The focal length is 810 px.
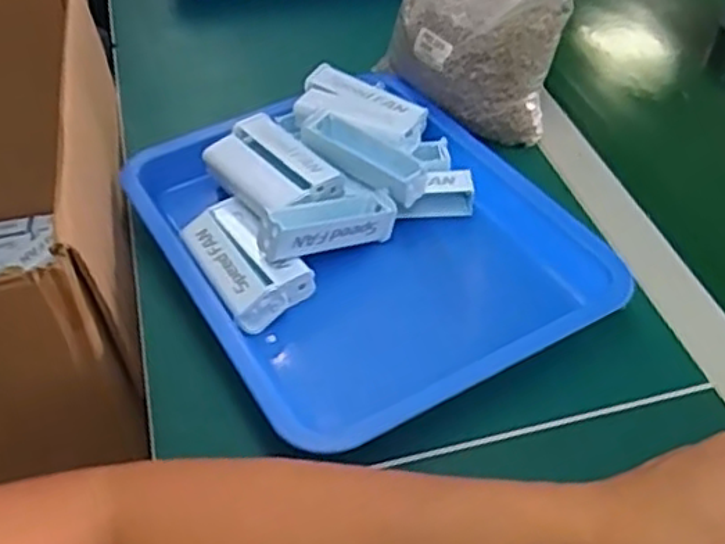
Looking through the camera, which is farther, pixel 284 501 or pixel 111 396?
pixel 111 396

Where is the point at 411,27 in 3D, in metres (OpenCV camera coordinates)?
(0.041, -0.206, 0.689)

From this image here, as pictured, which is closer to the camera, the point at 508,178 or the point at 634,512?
the point at 634,512

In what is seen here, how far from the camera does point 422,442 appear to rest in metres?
0.48

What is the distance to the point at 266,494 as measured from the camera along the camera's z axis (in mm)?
358

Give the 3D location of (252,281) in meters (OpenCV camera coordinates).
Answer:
(-0.075, 0.006, 0.554)

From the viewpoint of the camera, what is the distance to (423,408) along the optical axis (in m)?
0.48

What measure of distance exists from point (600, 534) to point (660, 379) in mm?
200

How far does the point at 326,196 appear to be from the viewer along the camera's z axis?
1.968ft

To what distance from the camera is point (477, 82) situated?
675 mm

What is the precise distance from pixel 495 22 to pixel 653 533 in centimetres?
43.2

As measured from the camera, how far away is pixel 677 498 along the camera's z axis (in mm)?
357

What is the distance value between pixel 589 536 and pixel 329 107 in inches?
16.57

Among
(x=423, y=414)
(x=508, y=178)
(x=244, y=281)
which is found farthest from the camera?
(x=508, y=178)

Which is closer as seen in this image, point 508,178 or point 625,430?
point 625,430

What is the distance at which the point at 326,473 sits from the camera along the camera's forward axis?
380mm

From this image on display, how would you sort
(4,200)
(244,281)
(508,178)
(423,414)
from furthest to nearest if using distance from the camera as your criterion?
(4,200) → (508,178) → (244,281) → (423,414)

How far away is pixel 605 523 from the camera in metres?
0.36

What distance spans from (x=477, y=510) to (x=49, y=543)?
0.18 meters

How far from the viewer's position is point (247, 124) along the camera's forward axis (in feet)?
2.14

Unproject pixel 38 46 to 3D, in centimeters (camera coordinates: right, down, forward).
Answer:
(-30.2, -21.0, 74.7)

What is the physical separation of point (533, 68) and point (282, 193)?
0.25 metres

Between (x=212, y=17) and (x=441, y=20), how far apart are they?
36.5 cm
